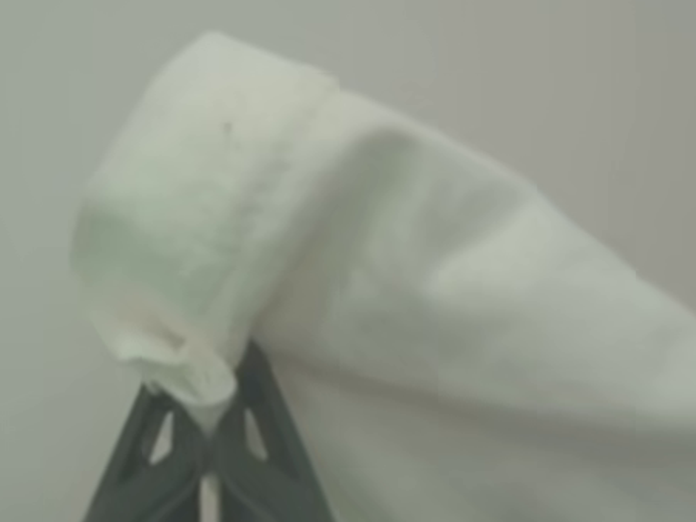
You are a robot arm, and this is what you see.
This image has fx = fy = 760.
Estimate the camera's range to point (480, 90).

About 0.291 m

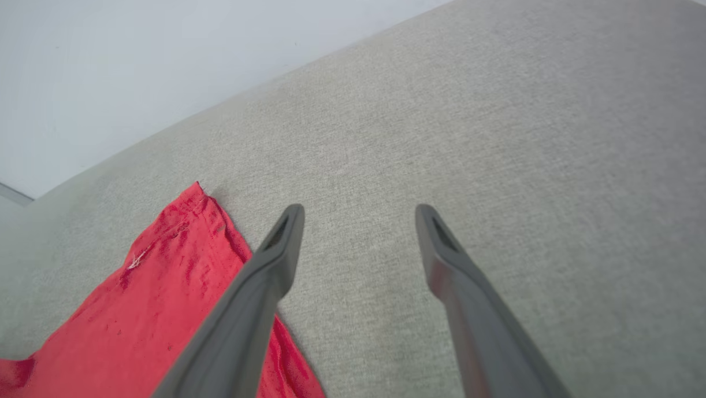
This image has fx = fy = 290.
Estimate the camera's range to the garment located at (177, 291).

About 0.203 m

